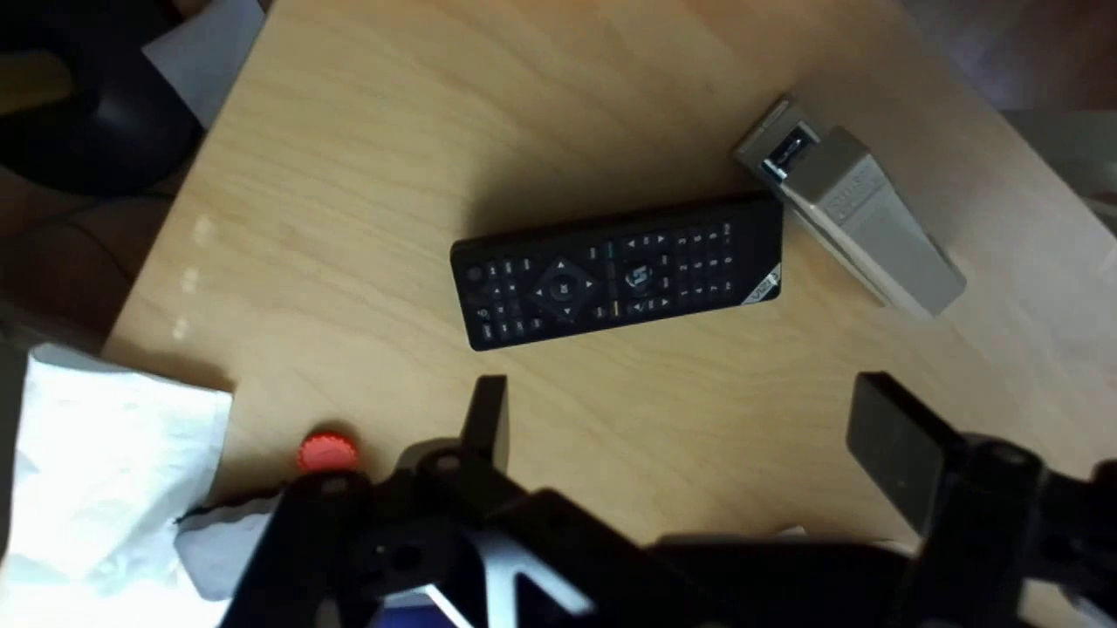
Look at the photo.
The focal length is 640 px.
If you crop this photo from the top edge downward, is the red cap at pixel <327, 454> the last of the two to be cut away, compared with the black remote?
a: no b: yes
b
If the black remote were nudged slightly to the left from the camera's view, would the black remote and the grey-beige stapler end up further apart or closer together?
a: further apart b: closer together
a
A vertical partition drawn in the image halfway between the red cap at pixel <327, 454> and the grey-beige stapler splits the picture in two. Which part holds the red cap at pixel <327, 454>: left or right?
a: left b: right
a
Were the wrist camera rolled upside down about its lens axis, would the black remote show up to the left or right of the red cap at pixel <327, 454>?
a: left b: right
a
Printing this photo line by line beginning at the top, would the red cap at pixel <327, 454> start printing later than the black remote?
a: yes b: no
a
